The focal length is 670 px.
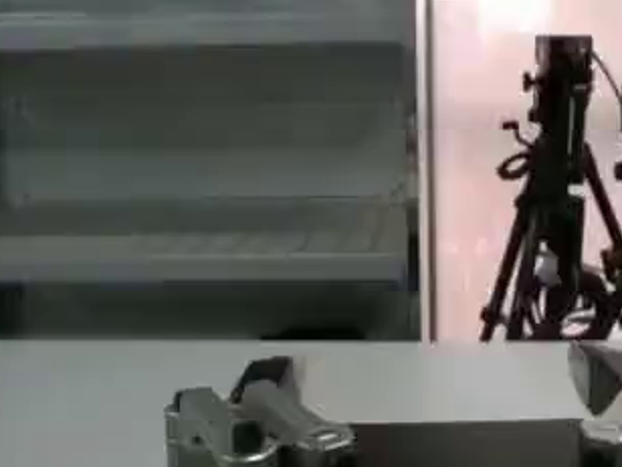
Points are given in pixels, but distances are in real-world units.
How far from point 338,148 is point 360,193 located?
10.2cm

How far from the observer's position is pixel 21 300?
157.5 centimetres

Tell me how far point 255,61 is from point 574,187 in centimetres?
69.5

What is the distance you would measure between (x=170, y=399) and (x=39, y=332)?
1139 millimetres

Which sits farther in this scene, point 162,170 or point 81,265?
point 162,170

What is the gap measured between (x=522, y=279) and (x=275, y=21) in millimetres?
562

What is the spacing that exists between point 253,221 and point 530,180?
0.514 meters

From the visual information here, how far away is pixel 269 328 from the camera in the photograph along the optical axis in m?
1.471

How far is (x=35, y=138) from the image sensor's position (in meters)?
1.506

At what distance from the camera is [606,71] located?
137.7cm

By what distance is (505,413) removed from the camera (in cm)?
46.9

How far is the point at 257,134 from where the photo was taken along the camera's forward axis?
55.24 inches

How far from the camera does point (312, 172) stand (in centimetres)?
140.0

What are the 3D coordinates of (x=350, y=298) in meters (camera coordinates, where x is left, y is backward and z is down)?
(-0.087, -1.422, 0.136)

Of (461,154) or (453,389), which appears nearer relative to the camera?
(453,389)

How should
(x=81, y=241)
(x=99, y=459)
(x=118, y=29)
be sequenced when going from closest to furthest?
(x=99, y=459), (x=118, y=29), (x=81, y=241)

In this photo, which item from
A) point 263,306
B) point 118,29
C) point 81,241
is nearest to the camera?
point 118,29

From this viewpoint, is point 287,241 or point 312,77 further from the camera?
point 312,77

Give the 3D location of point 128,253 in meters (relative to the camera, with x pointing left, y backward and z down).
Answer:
(0.294, -1.171, 0.033)

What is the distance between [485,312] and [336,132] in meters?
0.492

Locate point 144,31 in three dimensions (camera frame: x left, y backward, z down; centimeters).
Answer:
(24.0, -103.4, -29.7)

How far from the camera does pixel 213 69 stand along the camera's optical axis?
138.9cm

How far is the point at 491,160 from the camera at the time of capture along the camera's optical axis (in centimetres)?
134.2
